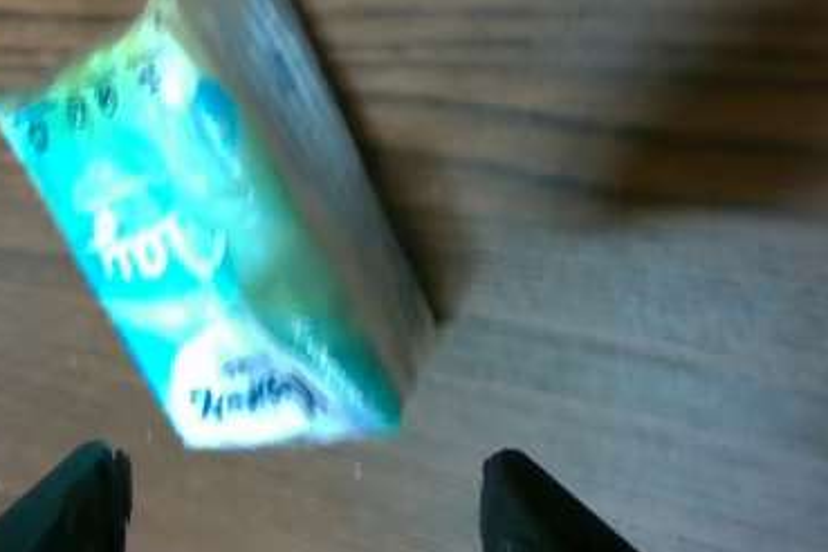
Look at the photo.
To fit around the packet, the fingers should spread 1.9 in.
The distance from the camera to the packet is 4.1 in.
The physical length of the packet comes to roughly 2.8 in.
